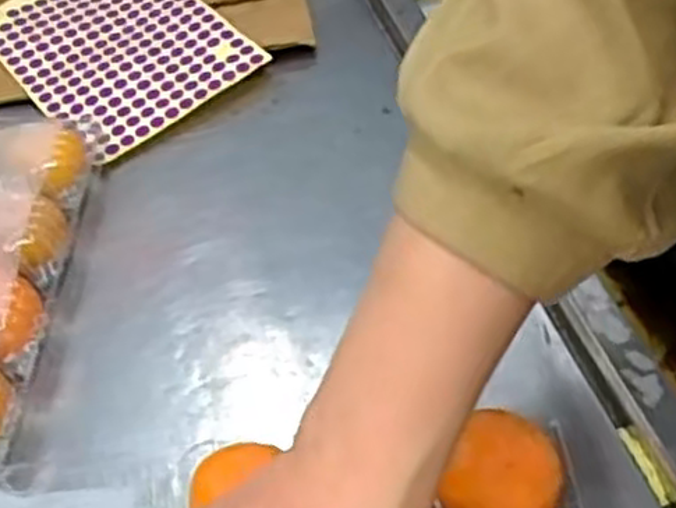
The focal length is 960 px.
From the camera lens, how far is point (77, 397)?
1.560 ft

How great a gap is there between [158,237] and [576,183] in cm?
30.4

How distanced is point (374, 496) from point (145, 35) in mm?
428

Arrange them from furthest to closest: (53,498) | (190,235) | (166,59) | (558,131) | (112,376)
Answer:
(166,59)
(190,235)
(112,376)
(53,498)
(558,131)

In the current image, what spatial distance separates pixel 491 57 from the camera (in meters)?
0.298

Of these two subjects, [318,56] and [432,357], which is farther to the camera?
[318,56]

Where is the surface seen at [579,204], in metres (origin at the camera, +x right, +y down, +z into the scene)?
(0.070, -0.015, 0.287)

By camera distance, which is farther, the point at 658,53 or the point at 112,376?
the point at 112,376

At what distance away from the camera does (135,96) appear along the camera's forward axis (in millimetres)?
595

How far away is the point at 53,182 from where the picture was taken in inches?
20.23

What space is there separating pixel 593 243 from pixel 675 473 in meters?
0.167

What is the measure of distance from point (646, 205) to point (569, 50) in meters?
0.056

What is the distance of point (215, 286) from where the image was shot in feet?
1.695

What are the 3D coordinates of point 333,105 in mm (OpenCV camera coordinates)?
(-3, -92, 592)

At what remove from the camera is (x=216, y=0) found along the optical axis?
2.126ft

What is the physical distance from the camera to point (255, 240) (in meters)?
0.532

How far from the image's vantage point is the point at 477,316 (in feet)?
0.976

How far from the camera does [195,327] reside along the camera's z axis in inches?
19.79

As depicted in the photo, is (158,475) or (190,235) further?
(190,235)

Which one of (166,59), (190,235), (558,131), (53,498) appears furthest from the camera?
(166,59)

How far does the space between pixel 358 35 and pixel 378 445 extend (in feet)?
1.286

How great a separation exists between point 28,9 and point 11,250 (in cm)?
25.2

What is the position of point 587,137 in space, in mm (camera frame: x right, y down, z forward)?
(71, -33, 279)
